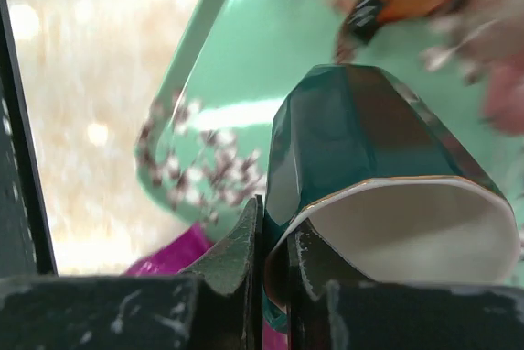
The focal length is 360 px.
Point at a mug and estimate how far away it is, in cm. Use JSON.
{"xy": [367, 169], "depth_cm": 10.6}
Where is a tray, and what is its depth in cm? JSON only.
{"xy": [263, 26], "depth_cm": 28.0}
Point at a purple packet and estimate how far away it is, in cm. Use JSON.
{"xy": [176, 257], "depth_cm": 26.0}
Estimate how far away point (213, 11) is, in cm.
28.4
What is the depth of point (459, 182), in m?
0.101
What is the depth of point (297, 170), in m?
0.123
